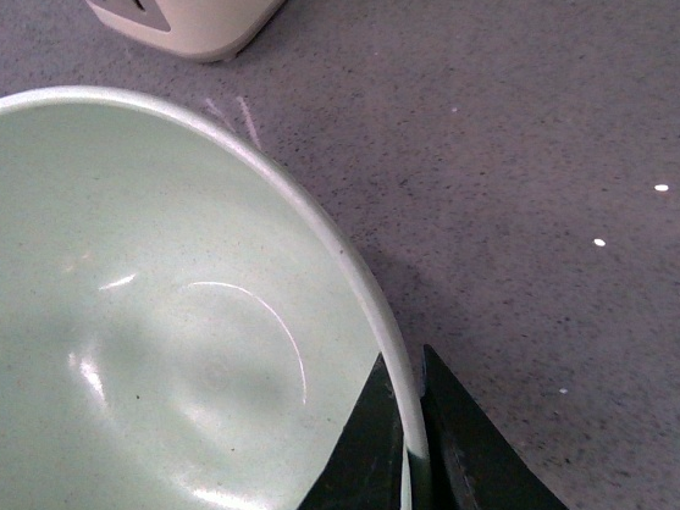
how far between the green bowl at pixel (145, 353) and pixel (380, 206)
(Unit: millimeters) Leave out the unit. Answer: 184
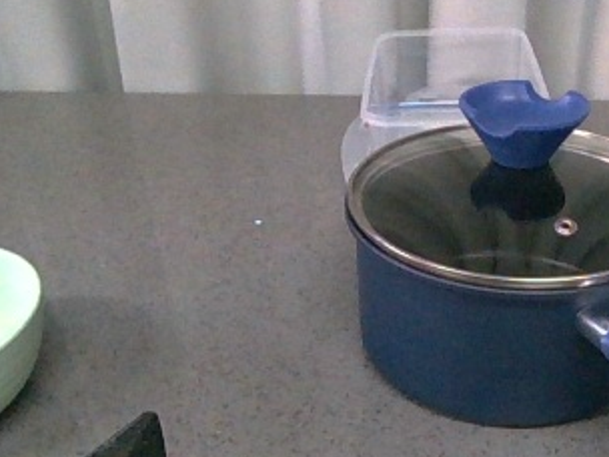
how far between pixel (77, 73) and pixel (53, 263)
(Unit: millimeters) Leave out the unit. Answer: 350
